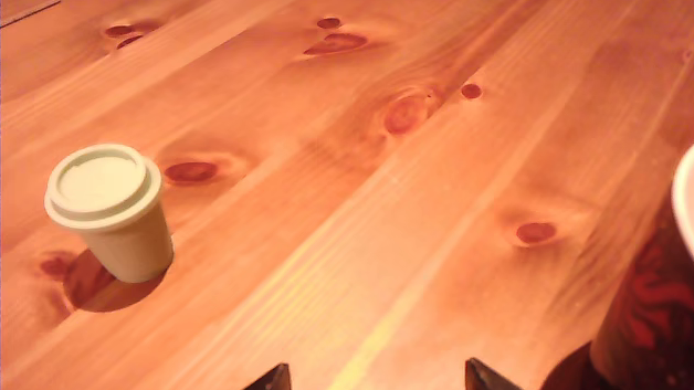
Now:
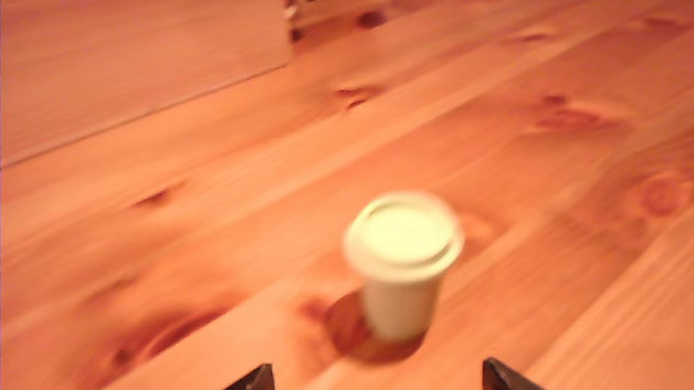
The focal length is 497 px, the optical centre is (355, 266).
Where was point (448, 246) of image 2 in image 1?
[142, 189]
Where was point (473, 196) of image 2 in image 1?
[234, 130]
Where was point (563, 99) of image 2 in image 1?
[337, 22]
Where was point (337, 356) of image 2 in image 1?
[78, 304]
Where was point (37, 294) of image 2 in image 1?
out of view
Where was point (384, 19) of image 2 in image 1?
out of view
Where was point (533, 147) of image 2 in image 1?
[299, 75]
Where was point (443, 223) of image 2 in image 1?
[140, 168]
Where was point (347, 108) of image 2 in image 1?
[118, 48]
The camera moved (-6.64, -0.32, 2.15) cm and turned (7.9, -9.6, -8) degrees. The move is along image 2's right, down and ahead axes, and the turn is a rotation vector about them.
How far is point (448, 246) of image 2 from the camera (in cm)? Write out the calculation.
Match in image 1: (142, 189)
Lens distortion: small
Without the rotation = (142, 189) rotated by (-7.9, 9.6, 8) degrees = (244, 239)
Shift in x = 244 - 448 = -204 px
Pixels from centre = 244 - 355 = -111 px
Depth = (focal length × move right - pixels from centre × move ahead) / shift = (497 × (-6.64) - (-111) × 2.15) / (-204) = (-3300.08 - (-238.65)) / (-204) = -3061.43 / (-204) = 15.0 cm
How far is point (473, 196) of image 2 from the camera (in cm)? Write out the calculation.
Match in image 1: (234, 130)
Lens distortion: small
Without the rotation = (234, 130) rotated by (-7.9, 9.6, 8) degrees = (336, 195)
Shift in x = 336 - 473 = -137 px
Pixels from centre = 336 - 355 = -19 px
Depth = (focal length × move right - pixels from centre × move ahead) / shift = (497 × (-6.64) - (-19) × 2.15) / (-137) = (-3300.08 - (-40.85)) / (-137) = -3259.23 / (-137) = 23.8 cm
